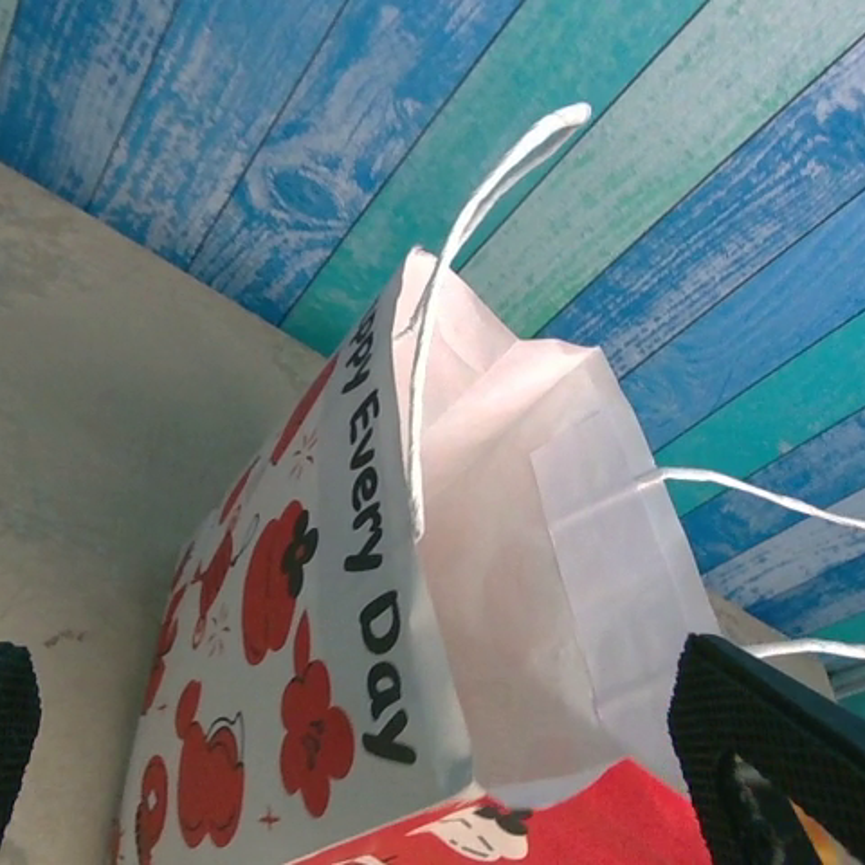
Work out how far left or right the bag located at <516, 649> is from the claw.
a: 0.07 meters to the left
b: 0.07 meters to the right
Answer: b
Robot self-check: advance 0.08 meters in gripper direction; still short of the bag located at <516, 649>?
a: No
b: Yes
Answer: b
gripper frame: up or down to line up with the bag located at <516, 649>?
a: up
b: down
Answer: b
